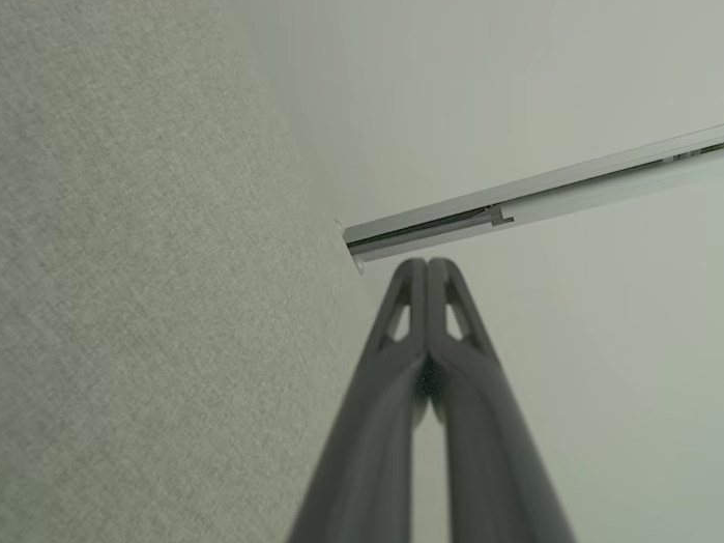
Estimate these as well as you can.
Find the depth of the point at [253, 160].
Its depth is about 32.2 cm.
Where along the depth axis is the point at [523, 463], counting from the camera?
It's about 6.4 cm away.
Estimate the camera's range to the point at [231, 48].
I'd say 33.3 cm.
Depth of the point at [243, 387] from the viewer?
The camera is 26.1 cm from the point at [243, 387].
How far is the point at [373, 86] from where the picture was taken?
Depth: 70.4 cm.
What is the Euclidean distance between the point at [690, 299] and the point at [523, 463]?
Best guess: 91.2 cm.
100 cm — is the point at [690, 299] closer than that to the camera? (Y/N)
Y
